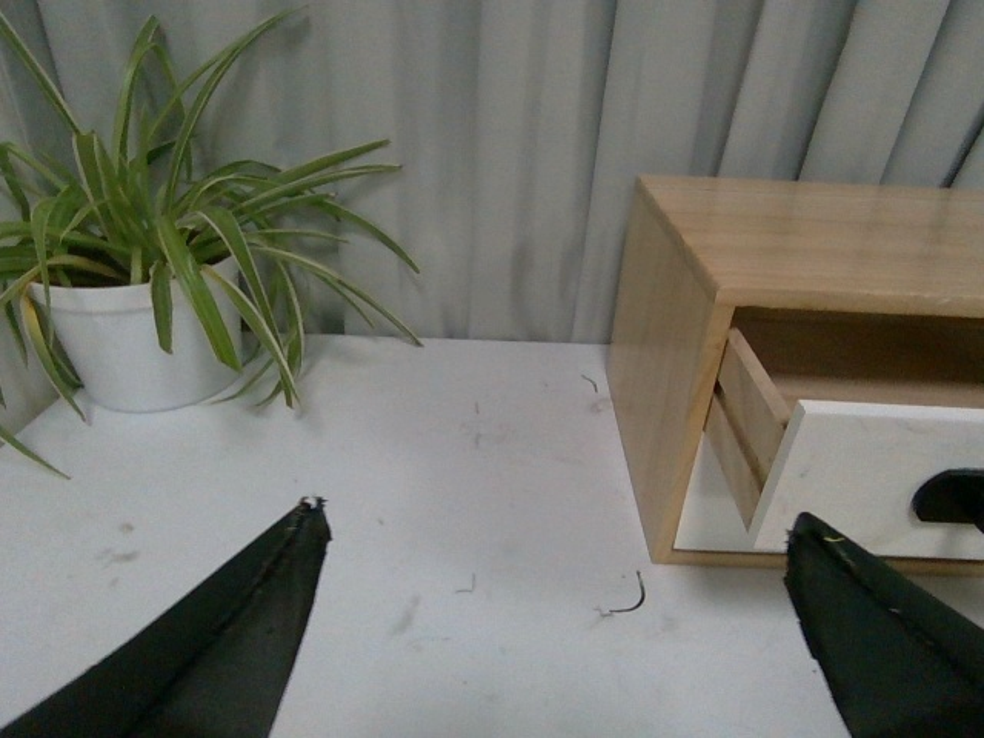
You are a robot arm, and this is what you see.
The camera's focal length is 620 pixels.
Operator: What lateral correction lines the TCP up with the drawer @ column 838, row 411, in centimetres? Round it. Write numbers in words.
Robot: thirteen centimetres right
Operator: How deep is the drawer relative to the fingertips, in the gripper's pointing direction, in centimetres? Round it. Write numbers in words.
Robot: thirteen centimetres
